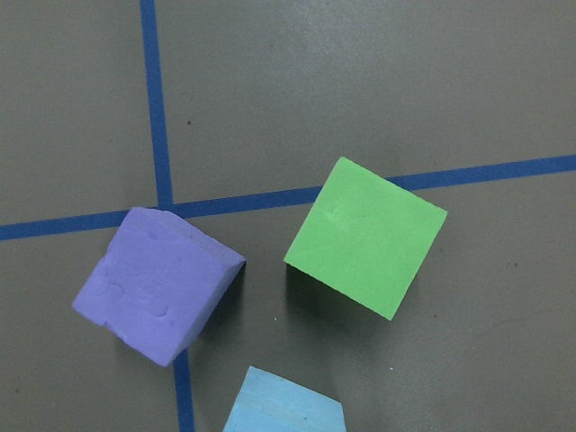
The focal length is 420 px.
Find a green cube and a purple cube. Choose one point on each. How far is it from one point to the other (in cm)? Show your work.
Green cube: pixel (364, 238), depth ≈ 20.3 cm
Purple cube: pixel (160, 279), depth ≈ 21.0 cm
Offset across the image ≈ 10.4 cm
Depth offset = 21.0 - 20.3 = 0.7 cm
Distance = √(offset across the image² + depth offset²) = √(10.4² + 0.7²) = 10.4 cm
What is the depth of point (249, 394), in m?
0.22
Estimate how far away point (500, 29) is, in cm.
26.4
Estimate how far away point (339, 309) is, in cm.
26.1
